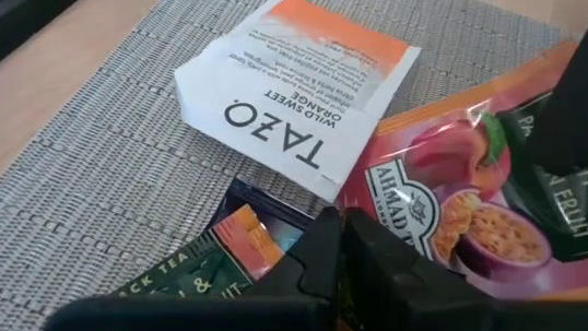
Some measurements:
The range from the camera to the spot at pixel 513,245 is 8.8 centimeters.
Along the camera's viewing axis, the spot at pixel 379,311 is 7.3 centimeters out.
The picture puts the spot at pixel 528,15 at a depth of 24.5 centimeters.
